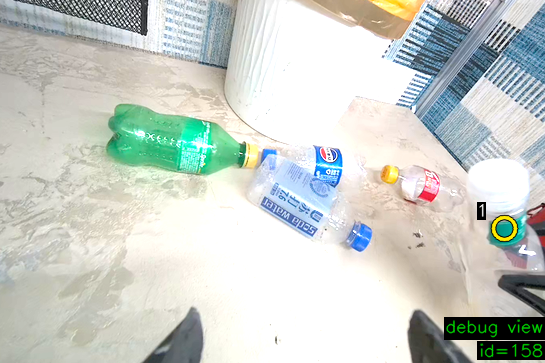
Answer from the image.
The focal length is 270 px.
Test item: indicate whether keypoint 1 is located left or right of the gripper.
right
